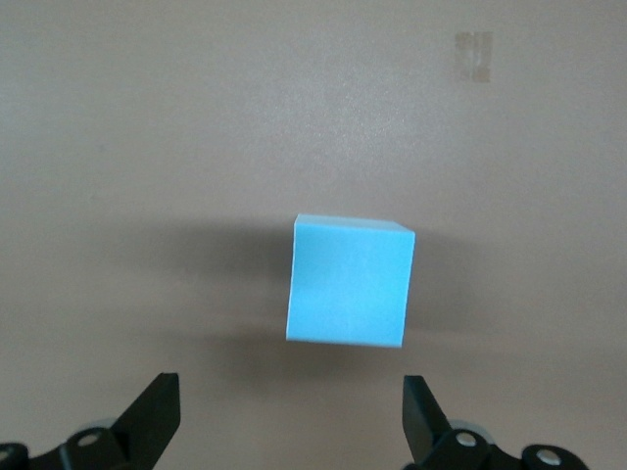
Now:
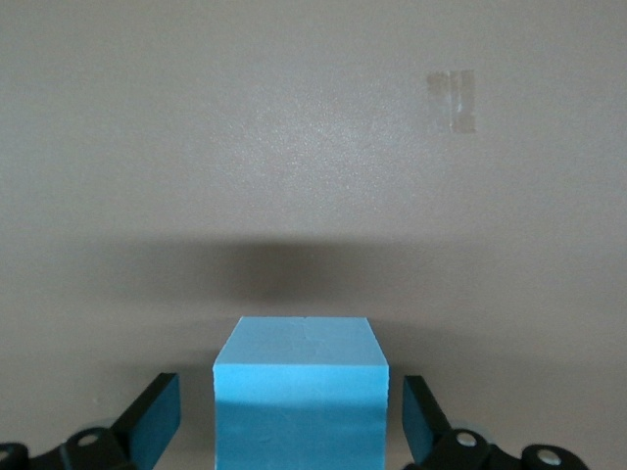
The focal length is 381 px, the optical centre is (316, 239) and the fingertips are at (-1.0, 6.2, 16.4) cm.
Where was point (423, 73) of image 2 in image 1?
[453, 32]
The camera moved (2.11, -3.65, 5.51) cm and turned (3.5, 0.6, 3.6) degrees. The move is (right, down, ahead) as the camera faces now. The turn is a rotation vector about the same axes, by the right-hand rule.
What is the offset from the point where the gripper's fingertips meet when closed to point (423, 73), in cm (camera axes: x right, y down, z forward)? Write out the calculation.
Match in image 1: (453, 32)
Lens distortion: small, but the shift is too small to rely on once the turn is undone
Depth by eye ≈ 17.5 cm
Right of the camera = (x - centre x) * depth / focal length = (423 - 316) * 17.5 / 381 = 4.9 cm
Down from the camera = (y - centre y) * depth / focal length = (73 - 239) * 17.5 / 381 = -7.6 cm
Offset = (right, down, depth) - fingertips = (4.9, -7.6, 17.5) - (-1.0, 6.2, 16.4) = (5.9, -13.8, 1.1) cm
Between the fingers? no
